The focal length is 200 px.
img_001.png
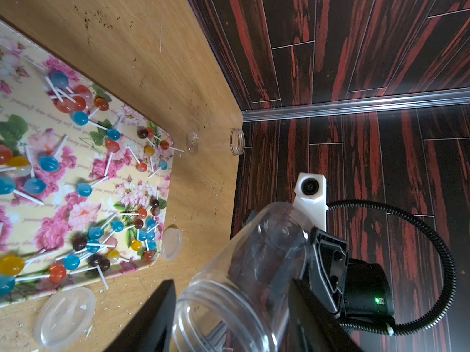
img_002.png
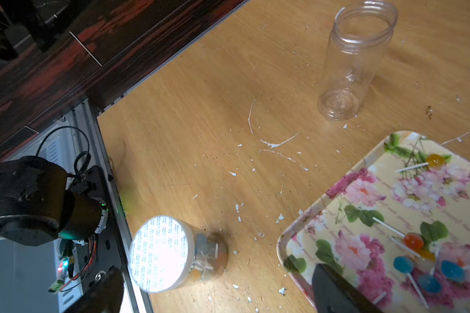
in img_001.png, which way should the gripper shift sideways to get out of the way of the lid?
Right

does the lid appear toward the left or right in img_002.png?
Left

